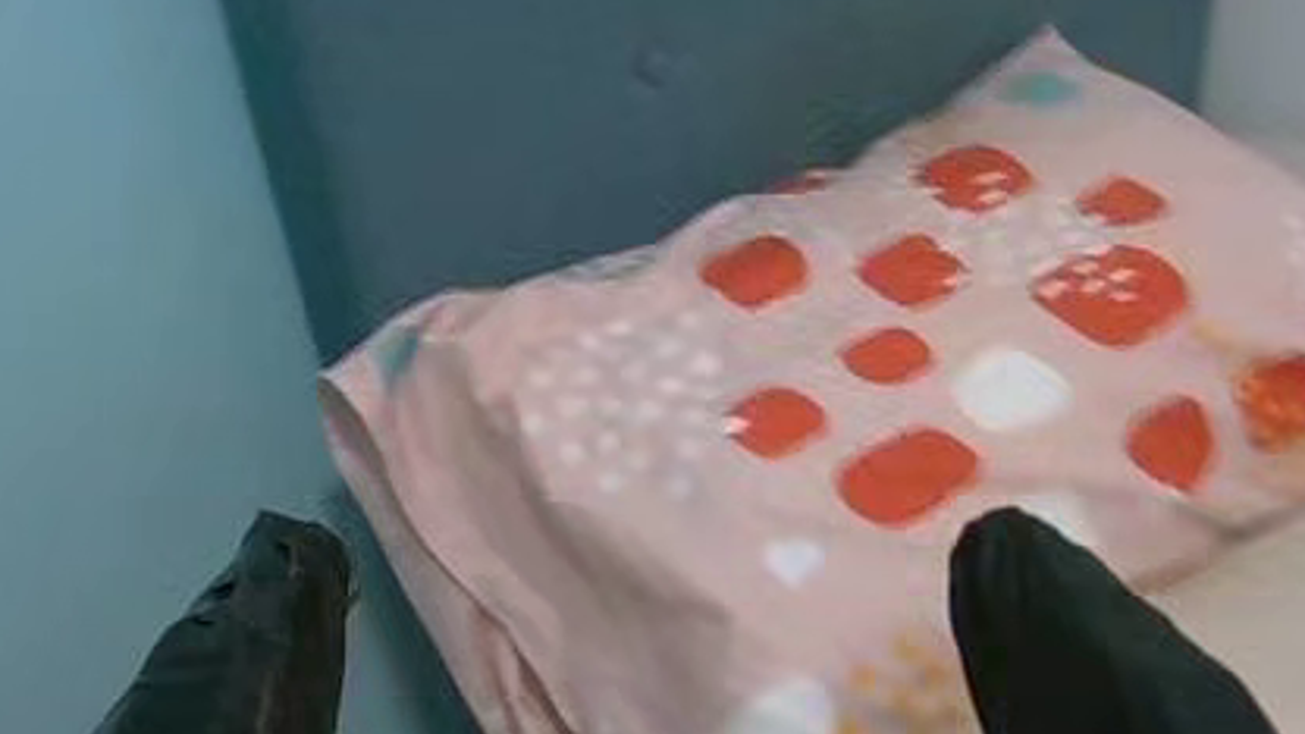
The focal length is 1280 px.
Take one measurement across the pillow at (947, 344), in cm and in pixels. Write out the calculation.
Real size ≈ 59.2 cm
Edges: (484, 721), (1209, 132)
Apparent size = √((1209 - 484)² + (721 - 132)²) = 934 px
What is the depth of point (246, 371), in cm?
76.5
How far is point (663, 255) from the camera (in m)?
0.75
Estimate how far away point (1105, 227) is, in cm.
74.3
